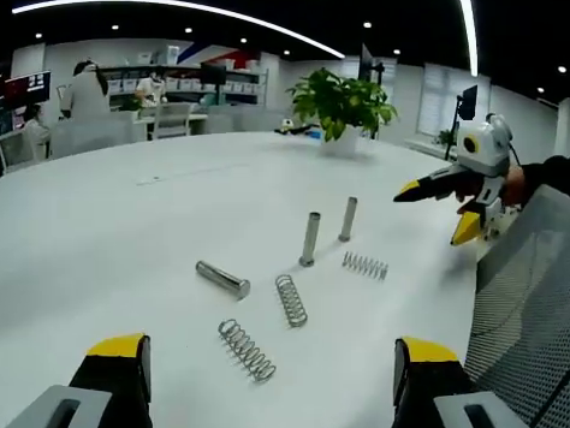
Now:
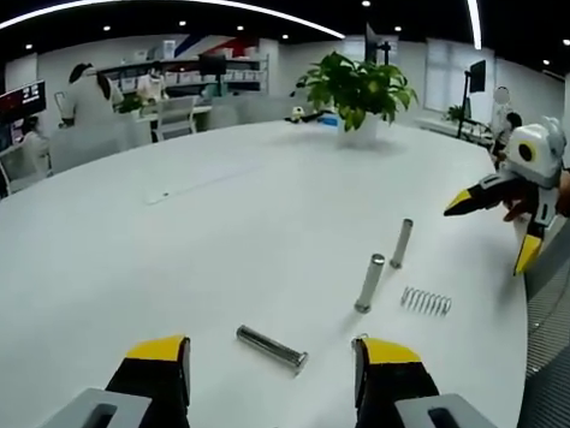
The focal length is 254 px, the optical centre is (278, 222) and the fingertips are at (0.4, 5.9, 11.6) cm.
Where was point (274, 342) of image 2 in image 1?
[224, 273]
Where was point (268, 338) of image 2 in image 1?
[220, 270]
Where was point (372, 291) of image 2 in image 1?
[312, 246]
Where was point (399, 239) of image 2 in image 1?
[346, 215]
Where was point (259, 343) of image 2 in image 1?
[212, 273]
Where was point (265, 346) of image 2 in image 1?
[216, 276]
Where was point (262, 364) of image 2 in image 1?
[213, 291]
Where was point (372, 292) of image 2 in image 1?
[312, 247]
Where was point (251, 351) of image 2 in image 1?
[206, 281]
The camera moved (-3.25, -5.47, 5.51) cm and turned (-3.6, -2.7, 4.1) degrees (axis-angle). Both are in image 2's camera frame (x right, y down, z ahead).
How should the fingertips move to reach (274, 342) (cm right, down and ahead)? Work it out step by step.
In image 1: (224, 273)
Lens distortion: too large to triangulate
Depth by eye ≈ 17.7 cm
Right of the camera ≈ -0.3 cm
Down from the camera ≈ 9.0 cm
From the fingertips = (right, down, depth) − fingertips = (-0.3, 9.0, 17.7) − (0.4, 5.9, 11.6) = (-0.7, 3.1, 6.1) cm
Between the fingers? no
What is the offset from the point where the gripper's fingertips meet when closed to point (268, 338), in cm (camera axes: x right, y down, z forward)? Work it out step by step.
In image 1: (220, 270)
Lens distortion: too large to triangulate
Depth by eye ≈ 18.2 cm
Right of the camera ≈ -0.8 cm
Down from the camera ≈ 8.9 cm
From the fingertips = (right, down, depth) − fingertips = (-0.8, 8.9, 18.2) − (0.4, 5.9, 11.6) = (-1.2, 3.0, 6.6) cm
Between the fingers? no
